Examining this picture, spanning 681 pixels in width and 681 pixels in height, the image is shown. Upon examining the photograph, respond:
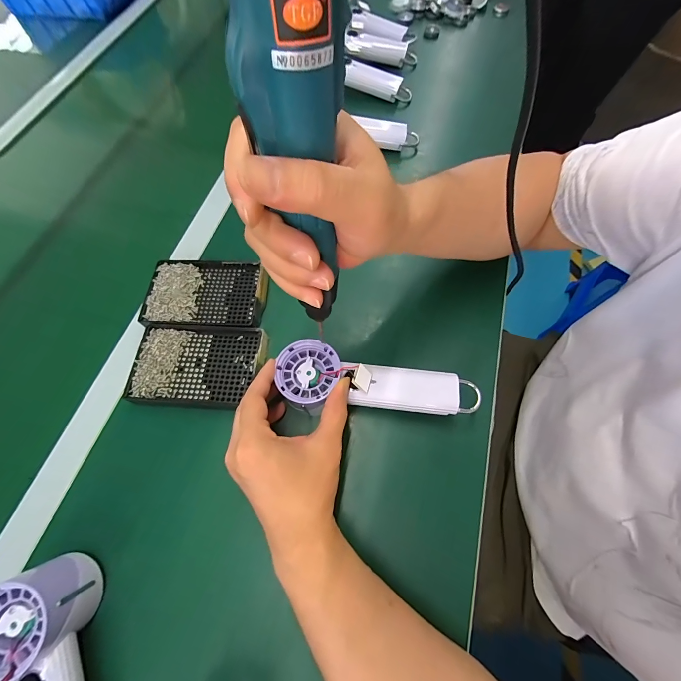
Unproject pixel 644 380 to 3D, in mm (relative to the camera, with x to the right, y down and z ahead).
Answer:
(260, 34, 271)

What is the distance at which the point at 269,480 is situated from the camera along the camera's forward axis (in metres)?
0.232

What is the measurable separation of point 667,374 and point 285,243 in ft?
1.017

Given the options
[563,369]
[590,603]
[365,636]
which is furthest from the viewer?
[563,369]

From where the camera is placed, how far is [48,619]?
0.231 m

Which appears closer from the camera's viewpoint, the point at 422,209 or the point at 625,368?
the point at 422,209

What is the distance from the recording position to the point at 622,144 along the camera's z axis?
0.257 metres

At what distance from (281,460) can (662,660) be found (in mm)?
290

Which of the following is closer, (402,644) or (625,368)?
(402,644)

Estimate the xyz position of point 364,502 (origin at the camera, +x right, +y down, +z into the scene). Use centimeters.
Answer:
(2.3, 15.7, 30.7)

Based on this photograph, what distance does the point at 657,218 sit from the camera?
0.236 meters

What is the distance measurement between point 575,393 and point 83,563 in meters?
0.513

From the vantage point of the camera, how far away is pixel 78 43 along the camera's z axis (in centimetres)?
72.3

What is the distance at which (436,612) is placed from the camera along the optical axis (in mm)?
263

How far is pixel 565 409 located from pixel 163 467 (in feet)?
1.478

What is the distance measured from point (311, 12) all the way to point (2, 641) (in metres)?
0.423

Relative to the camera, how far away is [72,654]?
0.809 feet

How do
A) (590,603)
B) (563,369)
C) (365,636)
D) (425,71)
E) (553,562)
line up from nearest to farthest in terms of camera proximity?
1. (365,636)
2. (590,603)
3. (553,562)
4. (563,369)
5. (425,71)

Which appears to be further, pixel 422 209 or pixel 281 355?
pixel 281 355

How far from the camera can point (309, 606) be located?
22.2 cm

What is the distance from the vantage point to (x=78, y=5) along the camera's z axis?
716 millimetres

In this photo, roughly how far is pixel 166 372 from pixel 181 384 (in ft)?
0.075

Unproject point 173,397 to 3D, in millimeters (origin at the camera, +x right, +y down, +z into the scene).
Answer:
(-178, 61, 338)
